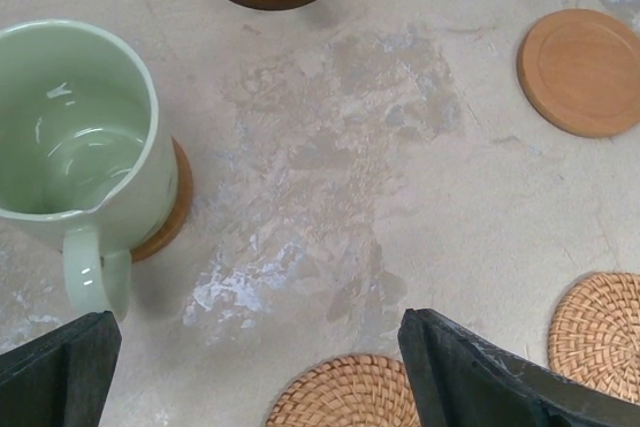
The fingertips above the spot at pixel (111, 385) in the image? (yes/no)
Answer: Yes.
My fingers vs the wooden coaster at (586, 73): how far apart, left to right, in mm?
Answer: Right by 201 mm.
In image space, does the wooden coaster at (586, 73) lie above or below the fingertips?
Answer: Above.
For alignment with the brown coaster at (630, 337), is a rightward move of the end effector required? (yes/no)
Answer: Yes.
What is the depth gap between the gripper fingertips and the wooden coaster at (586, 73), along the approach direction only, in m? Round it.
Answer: 0.21 m.
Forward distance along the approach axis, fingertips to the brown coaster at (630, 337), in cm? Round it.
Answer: 6 cm.
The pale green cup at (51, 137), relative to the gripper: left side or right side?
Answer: Left.
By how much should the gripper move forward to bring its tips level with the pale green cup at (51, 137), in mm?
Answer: 132 mm.
